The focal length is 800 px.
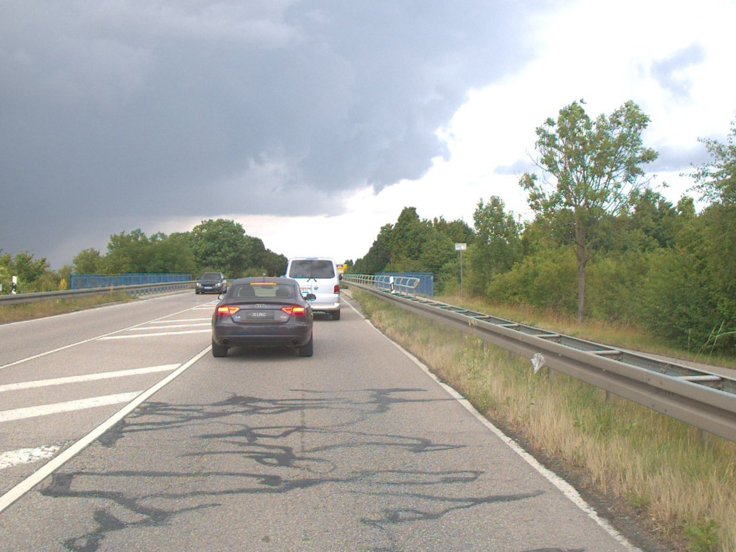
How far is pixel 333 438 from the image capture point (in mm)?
7677

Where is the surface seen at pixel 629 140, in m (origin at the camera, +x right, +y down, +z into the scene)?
(7.17, -3.55, 22.31)

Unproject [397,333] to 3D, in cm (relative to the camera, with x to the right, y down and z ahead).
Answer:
(70, 128, 1876)

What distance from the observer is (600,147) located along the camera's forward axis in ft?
75.9

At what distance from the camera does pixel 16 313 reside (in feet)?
83.8

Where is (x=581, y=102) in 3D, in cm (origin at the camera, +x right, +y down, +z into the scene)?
(654, -508, 2484)

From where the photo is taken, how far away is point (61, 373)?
12073 millimetres

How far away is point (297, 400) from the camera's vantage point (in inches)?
380

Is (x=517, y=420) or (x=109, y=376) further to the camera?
(x=109, y=376)

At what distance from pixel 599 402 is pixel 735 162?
6.80m

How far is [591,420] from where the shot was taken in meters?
7.21

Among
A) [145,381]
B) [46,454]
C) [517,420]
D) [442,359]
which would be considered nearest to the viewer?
[46,454]

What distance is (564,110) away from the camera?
24618 millimetres

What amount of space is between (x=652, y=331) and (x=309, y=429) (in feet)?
36.7

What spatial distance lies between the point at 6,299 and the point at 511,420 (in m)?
21.0

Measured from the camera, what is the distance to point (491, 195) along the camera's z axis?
125ft

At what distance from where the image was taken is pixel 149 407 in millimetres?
9076

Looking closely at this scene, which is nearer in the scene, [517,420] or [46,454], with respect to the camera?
[46,454]

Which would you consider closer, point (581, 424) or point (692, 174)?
point (581, 424)

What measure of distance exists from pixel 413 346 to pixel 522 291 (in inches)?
675

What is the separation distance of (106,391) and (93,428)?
2.50 metres

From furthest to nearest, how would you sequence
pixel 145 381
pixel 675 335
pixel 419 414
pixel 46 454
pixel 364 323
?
pixel 364 323, pixel 675 335, pixel 145 381, pixel 419 414, pixel 46 454

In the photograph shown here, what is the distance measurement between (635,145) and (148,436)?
59.9 feet
